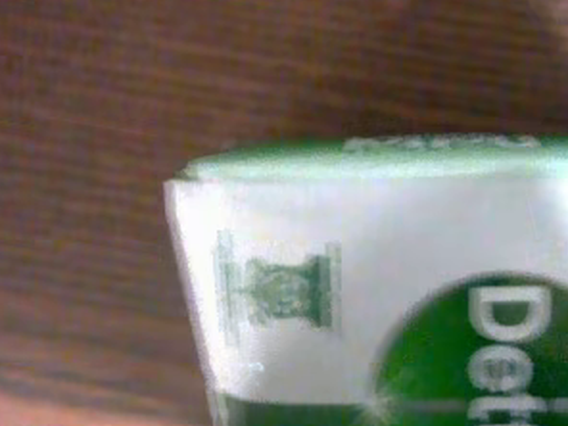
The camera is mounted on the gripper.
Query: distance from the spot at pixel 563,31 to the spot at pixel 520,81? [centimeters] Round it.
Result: 1
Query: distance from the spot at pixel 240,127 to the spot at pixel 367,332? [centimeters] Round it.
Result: 4
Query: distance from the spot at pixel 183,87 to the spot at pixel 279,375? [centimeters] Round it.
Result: 5
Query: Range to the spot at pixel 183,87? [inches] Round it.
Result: 4
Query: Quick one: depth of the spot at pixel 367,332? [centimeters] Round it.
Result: 6
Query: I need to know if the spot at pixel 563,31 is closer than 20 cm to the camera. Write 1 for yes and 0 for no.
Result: 1
